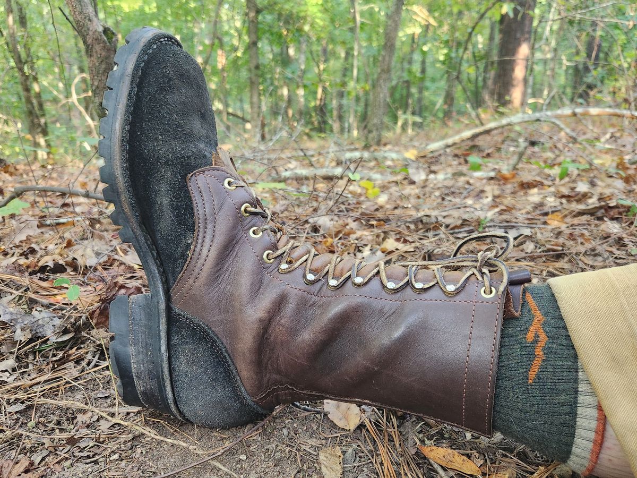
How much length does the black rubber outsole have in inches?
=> 12.1 inches.
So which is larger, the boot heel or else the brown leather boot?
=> The brown leather boot.
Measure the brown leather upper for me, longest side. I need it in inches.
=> 9.6 inches.
